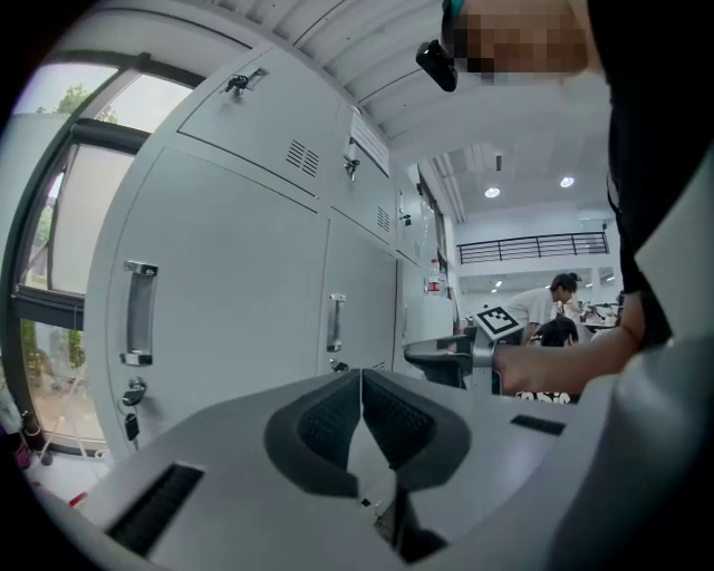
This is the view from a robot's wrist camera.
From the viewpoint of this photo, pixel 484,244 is 4.93 m away.
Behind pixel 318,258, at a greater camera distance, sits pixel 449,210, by 4.85 m.
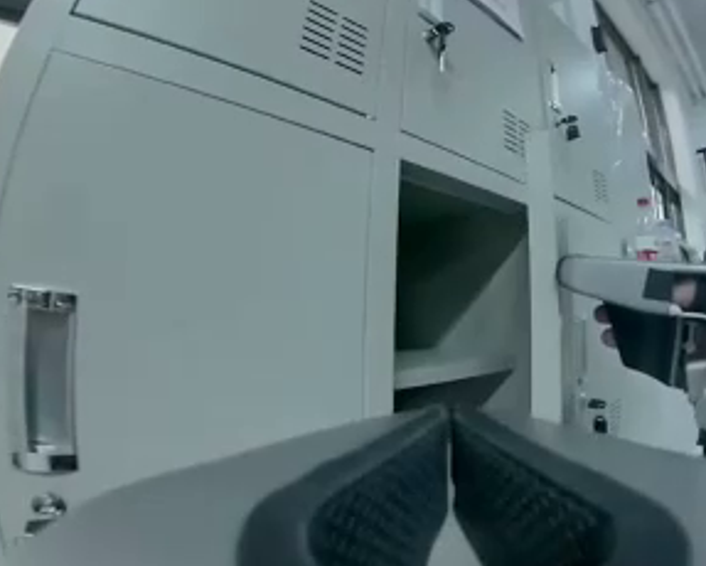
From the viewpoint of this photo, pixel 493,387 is 0.54 m away.
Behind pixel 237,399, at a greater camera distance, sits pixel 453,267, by 0.36 m.
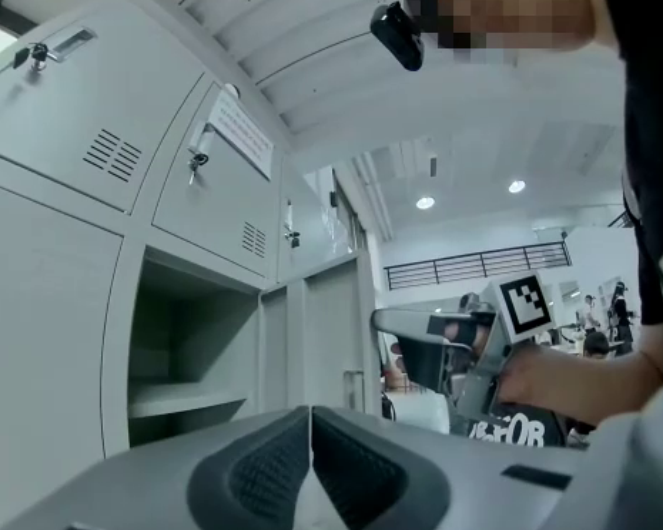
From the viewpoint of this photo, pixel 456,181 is 4.93 m away.
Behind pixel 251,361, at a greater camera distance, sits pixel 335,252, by 0.57 m.
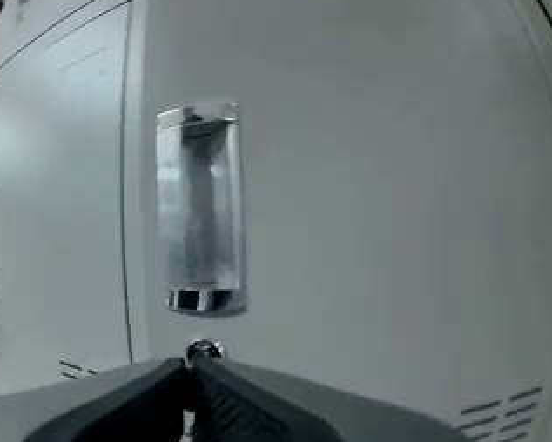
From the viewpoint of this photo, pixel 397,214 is 0.14 m away.
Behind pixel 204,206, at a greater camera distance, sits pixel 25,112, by 0.03 m.
